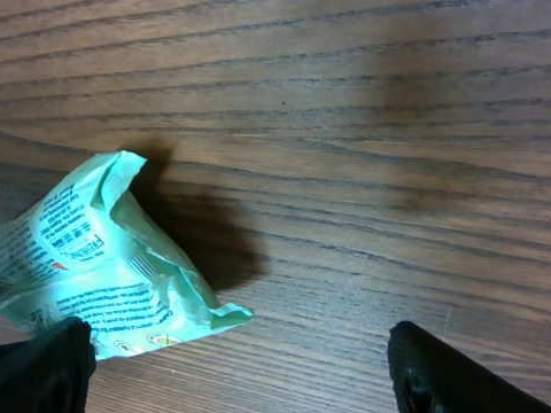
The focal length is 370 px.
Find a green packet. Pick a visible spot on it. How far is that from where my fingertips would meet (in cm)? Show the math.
Where the fingertips would meet: at (247, 341), depth ≈ 9.5 cm
Green packet: at (82, 259), depth ≈ 12.7 cm
Forward = object depth - fingertip depth = 12.7 - 9.5 = 3.2 cm
Right of the fingertips ≈ -5.7 cm
Down from the fingertips ≈ -1.6 cm
Straight-line distance = sqrt(forward^2 + right^2 + down^2) = sqrt(3.2^2 + (-5.7)^2 + (-1.6)^2) = 6.7 cm
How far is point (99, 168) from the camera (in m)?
0.119
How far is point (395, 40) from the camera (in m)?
0.101
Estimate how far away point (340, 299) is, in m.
0.138
